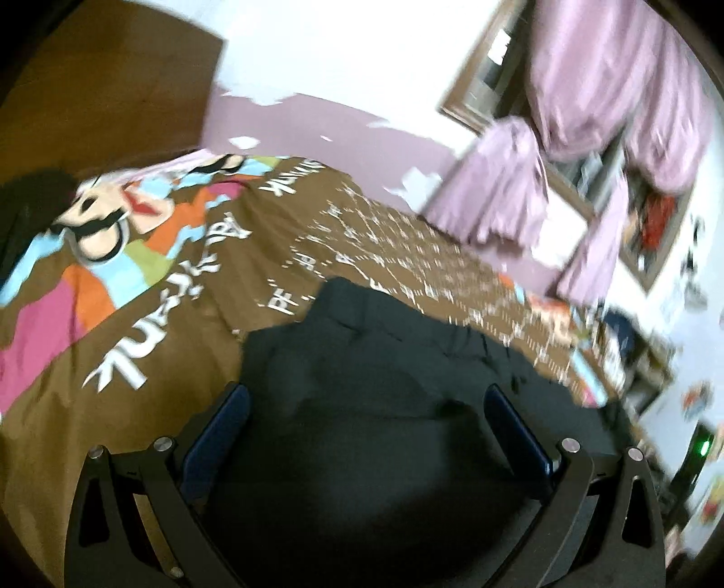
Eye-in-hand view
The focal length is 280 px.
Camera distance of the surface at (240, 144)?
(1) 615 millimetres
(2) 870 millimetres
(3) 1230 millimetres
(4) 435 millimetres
2
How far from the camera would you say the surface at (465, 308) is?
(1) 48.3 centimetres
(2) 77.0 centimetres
1
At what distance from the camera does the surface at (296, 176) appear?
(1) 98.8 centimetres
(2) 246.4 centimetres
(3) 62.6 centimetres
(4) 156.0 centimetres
3
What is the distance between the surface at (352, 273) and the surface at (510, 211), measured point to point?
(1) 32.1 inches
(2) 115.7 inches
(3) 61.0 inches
1
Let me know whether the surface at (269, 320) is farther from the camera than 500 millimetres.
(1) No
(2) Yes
1
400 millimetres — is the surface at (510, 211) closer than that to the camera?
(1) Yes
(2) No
2
